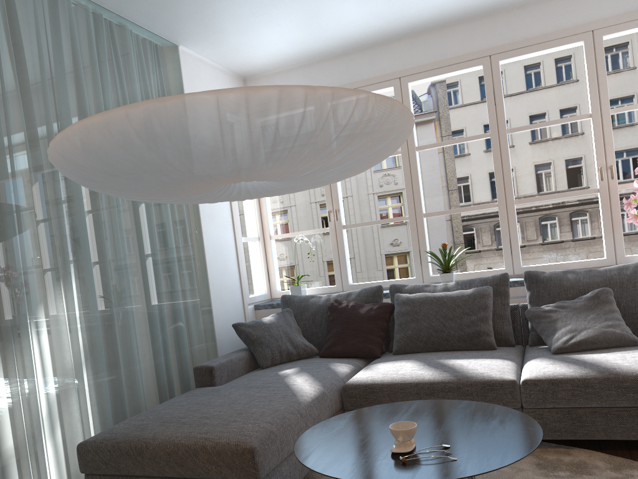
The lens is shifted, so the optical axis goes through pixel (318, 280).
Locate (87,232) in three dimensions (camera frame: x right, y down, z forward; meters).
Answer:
(-1.27, -0.26, 3.03)

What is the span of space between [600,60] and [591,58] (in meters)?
0.06

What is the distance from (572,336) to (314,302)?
179 cm

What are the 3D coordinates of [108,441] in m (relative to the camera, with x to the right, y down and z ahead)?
(-0.97, 0.74, 2.54)

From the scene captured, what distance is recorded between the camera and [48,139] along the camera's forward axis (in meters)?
2.85

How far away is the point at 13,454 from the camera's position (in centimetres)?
249

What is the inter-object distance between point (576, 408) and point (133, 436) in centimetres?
211

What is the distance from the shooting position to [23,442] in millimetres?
2551

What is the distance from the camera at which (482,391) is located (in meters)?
2.82

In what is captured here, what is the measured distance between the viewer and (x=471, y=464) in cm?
160

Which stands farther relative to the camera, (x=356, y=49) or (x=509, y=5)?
(x=356, y=49)

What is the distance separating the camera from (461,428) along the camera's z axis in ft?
6.33

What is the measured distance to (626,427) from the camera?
2.58 metres

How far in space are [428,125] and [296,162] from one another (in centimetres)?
5994

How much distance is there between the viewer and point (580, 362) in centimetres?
283

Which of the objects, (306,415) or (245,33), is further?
(245,33)

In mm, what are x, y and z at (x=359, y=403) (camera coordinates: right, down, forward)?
(224, 682, 3075)

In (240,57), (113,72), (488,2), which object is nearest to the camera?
(113,72)

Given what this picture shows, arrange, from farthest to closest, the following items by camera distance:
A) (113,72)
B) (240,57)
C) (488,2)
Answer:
(240,57) > (488,2) > (113,72)

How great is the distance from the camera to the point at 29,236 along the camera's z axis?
2.69 m

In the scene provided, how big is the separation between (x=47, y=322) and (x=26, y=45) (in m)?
1.40

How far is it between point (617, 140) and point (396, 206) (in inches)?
865

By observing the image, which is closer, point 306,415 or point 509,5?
point 306,415
